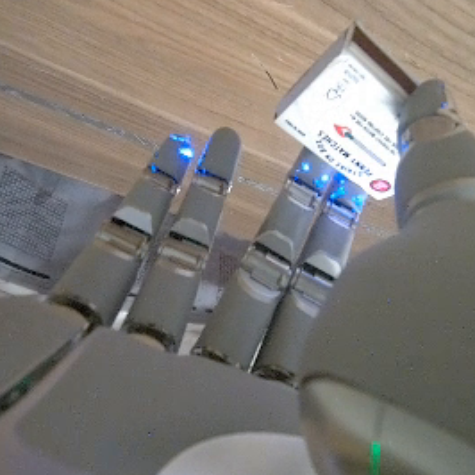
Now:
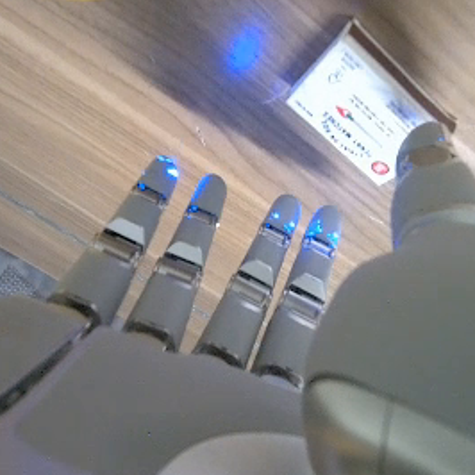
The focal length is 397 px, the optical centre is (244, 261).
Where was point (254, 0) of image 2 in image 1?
out of view
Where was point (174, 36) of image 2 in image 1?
out of view
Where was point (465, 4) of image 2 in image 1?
out of view
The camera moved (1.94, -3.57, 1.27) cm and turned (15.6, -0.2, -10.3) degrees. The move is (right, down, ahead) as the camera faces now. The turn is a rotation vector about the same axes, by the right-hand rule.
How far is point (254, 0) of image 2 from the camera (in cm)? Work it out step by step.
In image 1: out of view, so can't triangulate
Depth by eye ≈ 14.8 cm
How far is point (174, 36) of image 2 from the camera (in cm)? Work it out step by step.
In image 1: out of view, so can't triangulate
Depth by eye ≈ 17.5 cm
